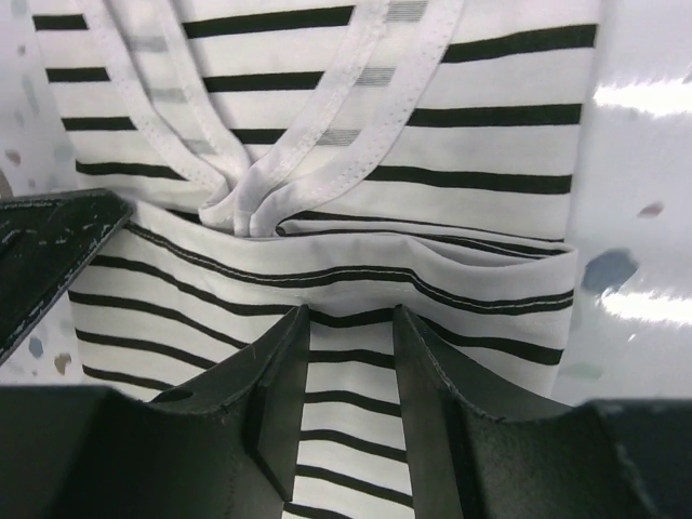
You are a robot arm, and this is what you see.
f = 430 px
The along-axis distance from the fingertips to the striped cloth at [354, 159] works out to 3.1cm.
The left/right displacement of the striped cloth at [354, 159] relative to the tool tip is 0.1cm right.
